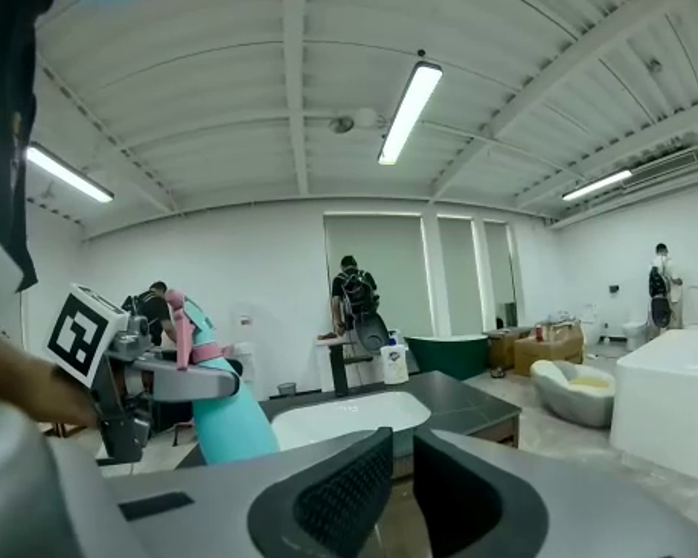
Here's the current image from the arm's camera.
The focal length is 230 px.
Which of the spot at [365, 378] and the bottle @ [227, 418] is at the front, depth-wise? the bottle @ [227, 418]
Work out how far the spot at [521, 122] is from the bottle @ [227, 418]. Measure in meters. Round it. 3.2 metres
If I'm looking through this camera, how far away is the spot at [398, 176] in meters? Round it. 3.2 metres
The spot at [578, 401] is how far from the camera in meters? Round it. 1.0 metres
